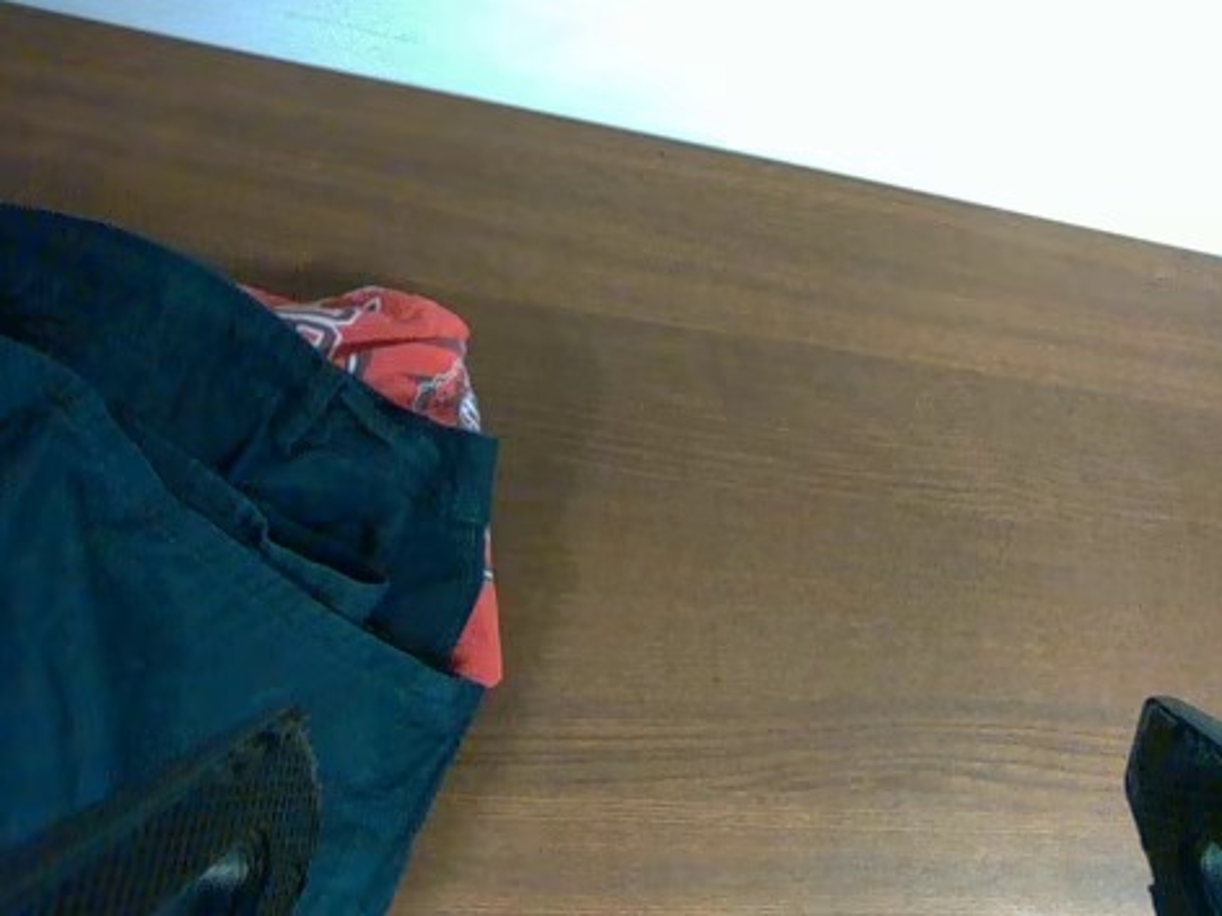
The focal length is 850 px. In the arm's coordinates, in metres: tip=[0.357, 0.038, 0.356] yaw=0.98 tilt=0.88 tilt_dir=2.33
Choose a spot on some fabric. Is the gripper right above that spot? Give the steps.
Fabric: at (175, 566)
Spot straight below the gripper: (538, 785)
Gap right in the image ≈ -0.145 m
Gap up in the image ≈ 0.070 m
Image right, in the arm's axes = (cos(yaw), sin(yaw)) = (cos(0.98), sin(0.98)) = (0.557, 0.830)
Image up, in the arm's axes = (-sin(yaw), cos(yaw)) = (-0.830, 0.557)
Move = gap right × image right + gap up × image up = -0.145 × (0.557, 0.830) + 0.070 × (-0.830, 0.557) = (-0.139, -0.081) m
New position = tip + move = (0.357, 0.038) + (-0.139, -0.081) = (0.218, -0.043) m
Length of the move = √((-0.139)² + (-0.081)²) = 0.161 m
Lined up (within 0.02 m)? 0.161 ≥ 0.02, so no
